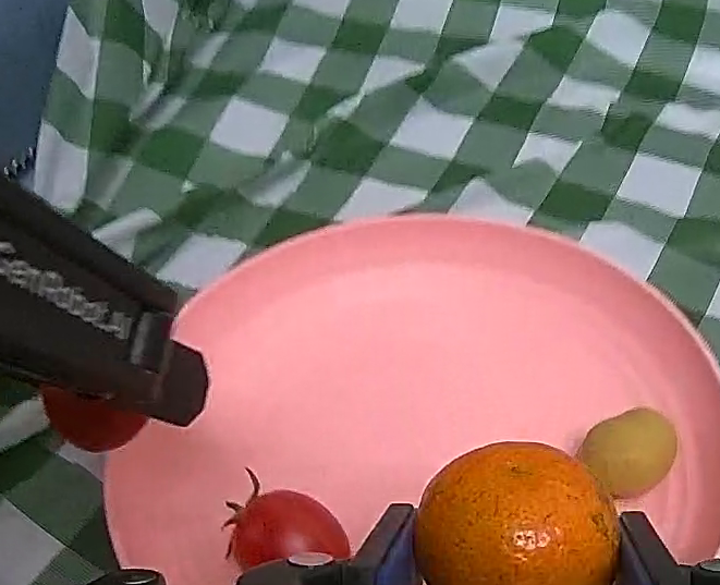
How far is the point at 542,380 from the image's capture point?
280 mm

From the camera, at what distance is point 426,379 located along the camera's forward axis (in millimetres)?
288

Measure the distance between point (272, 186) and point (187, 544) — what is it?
194 millimetres

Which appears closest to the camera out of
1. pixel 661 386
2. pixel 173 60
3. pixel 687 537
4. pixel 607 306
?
pixel 687 537

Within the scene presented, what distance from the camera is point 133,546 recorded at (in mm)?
229

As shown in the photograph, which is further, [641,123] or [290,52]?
[290,52]

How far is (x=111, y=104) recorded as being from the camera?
1.204 feet

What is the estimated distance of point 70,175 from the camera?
341 mm

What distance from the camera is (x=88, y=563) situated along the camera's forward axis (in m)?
0.25

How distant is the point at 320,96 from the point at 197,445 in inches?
9.05

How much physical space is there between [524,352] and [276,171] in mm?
169

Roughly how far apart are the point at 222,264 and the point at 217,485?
120 mm

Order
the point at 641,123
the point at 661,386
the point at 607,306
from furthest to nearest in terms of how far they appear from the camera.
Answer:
1. the point at 641,123
2. the point at 607,306
3. the point at 661,386

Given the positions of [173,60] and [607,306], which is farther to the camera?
[173,60]

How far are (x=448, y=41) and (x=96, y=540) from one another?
1.094 ft

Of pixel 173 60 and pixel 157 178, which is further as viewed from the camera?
pixel 173 60

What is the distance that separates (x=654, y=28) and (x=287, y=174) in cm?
23.5

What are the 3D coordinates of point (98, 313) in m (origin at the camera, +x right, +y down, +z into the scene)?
(-0.037, 0.003, 0.110)

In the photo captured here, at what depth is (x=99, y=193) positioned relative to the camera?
0.36 meters

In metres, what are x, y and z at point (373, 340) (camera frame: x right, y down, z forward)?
(0.005, 0.018, 0.302)

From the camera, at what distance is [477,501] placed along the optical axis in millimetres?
123

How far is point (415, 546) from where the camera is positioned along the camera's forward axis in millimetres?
126

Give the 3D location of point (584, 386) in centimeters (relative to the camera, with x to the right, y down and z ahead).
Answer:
(7.7, 3.2, 27.4)
